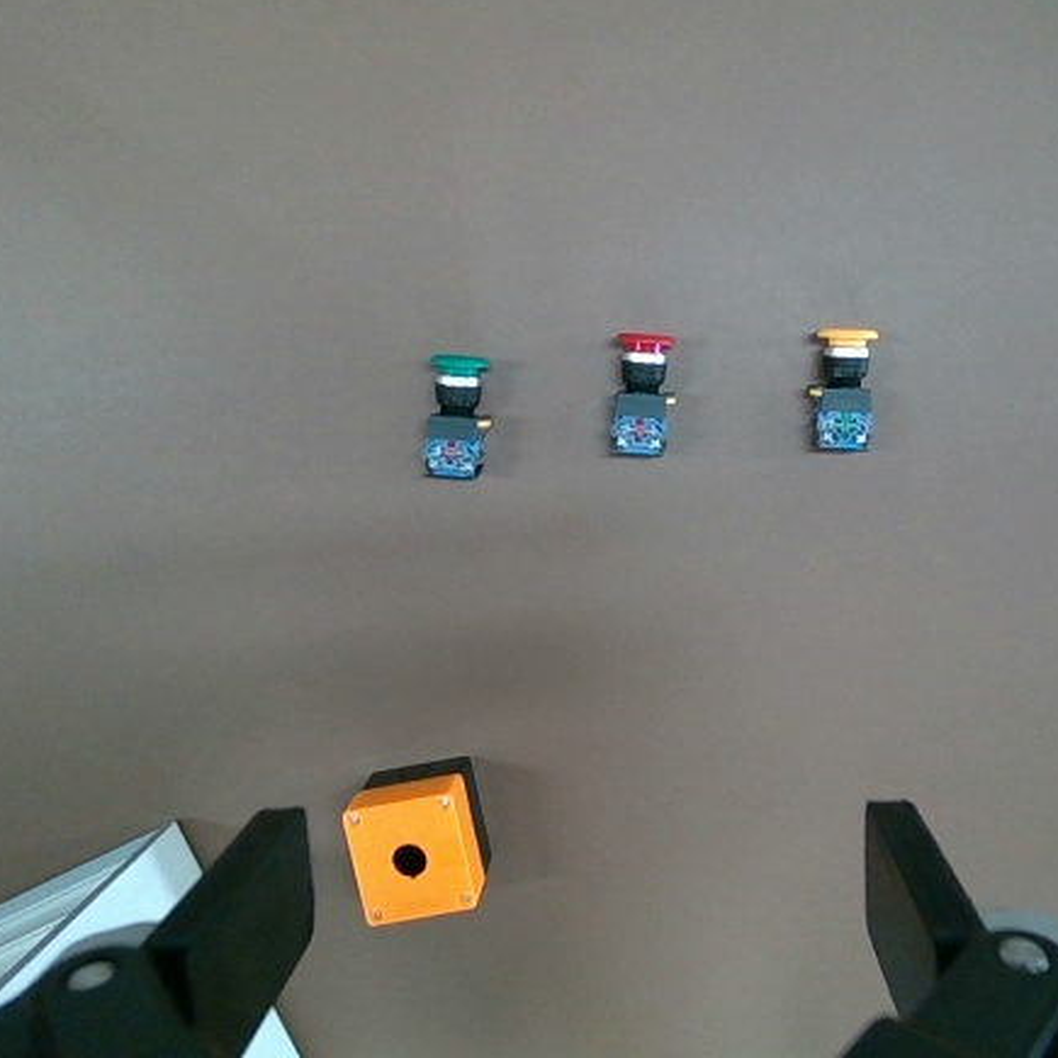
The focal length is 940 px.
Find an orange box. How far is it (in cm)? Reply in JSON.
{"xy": [414, 828], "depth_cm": 59.6}
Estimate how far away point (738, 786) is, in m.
0.655
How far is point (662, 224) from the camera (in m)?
0.618
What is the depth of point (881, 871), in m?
0.141
